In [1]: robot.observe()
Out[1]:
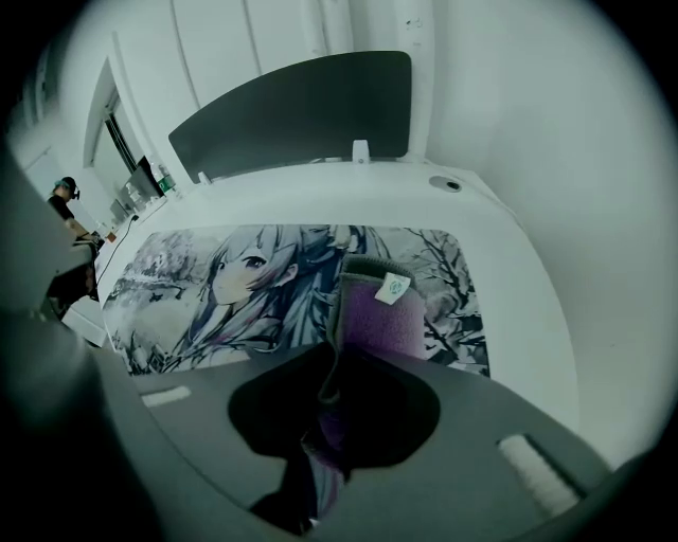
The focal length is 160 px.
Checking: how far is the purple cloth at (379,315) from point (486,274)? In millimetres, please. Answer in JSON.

{"answer_mm": 142}

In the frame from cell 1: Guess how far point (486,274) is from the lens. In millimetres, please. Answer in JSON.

{"answer_mm": 142}

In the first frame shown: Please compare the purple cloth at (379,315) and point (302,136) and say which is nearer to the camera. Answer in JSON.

{"answer": "purple cloth at (379,315)"}

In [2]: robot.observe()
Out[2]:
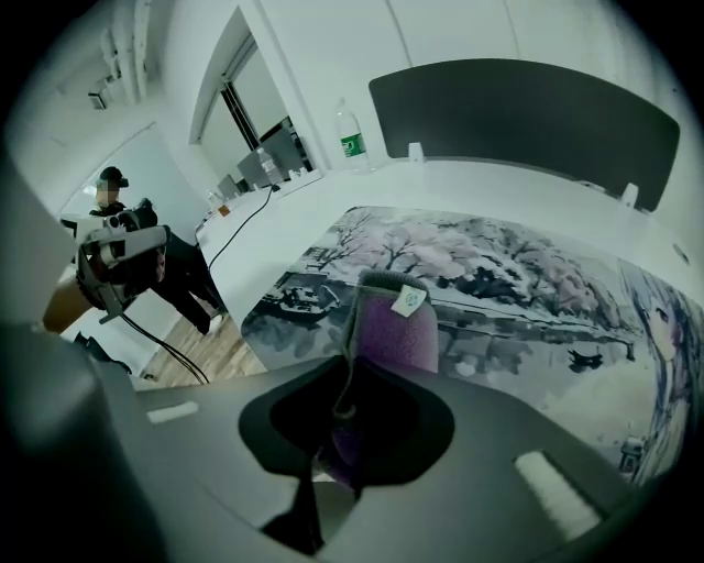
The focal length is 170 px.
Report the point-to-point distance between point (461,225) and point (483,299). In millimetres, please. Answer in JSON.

{"answer_mm": 115}

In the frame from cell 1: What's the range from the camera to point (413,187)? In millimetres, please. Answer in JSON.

{"answer_mm": 265}

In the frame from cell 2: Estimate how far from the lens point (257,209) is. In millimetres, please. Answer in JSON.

{"answer_mm": 624}

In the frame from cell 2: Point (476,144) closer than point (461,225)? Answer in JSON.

{"answer": false}

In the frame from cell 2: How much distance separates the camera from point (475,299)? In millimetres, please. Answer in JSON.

{"answer_mm": 130}

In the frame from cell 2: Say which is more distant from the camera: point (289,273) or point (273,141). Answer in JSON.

{"answer": "point (273,141)"}

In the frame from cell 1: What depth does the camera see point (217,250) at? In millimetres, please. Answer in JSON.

{"answer_mm": 217}

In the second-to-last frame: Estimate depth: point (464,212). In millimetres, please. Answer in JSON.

{"answer_mm": 211}

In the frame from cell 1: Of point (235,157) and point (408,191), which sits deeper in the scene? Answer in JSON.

{"answer": "point (235,157)"}

